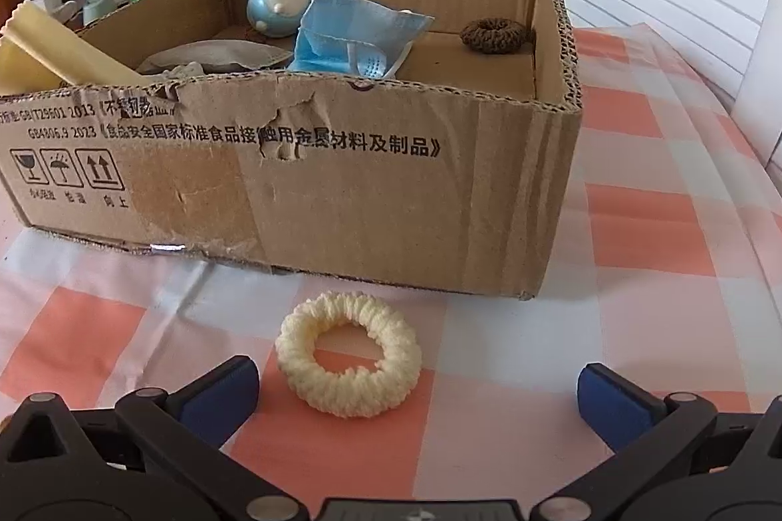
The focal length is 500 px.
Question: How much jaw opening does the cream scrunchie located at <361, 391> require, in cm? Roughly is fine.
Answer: I'd say 4 cm.

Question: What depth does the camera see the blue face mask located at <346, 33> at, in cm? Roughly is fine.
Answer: Its depth is about 20 cm.

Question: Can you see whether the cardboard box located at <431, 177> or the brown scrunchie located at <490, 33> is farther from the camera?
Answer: The brown scrunchie is more distant.

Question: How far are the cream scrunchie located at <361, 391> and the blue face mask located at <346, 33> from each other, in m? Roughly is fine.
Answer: 0.15 m or so.

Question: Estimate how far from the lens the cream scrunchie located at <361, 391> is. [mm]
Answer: The depth is 138 mm.

